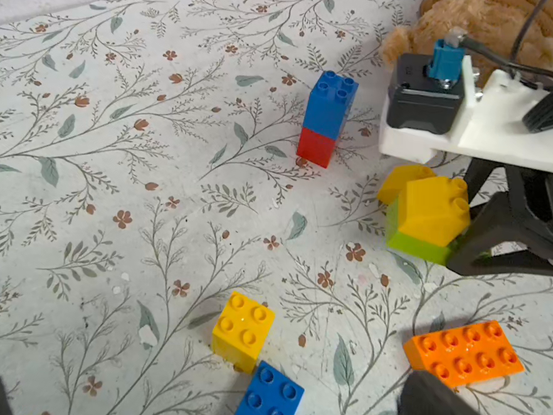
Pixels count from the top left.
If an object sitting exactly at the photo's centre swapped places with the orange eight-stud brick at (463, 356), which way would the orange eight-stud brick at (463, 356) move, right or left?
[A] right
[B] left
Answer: [B]
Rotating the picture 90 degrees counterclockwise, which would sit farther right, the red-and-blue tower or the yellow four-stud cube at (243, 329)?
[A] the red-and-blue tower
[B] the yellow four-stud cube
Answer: [B]
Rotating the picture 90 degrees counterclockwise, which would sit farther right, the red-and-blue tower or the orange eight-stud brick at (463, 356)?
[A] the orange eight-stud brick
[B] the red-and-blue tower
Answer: [A]
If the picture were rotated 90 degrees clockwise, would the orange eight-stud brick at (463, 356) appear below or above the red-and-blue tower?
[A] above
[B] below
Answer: [B]
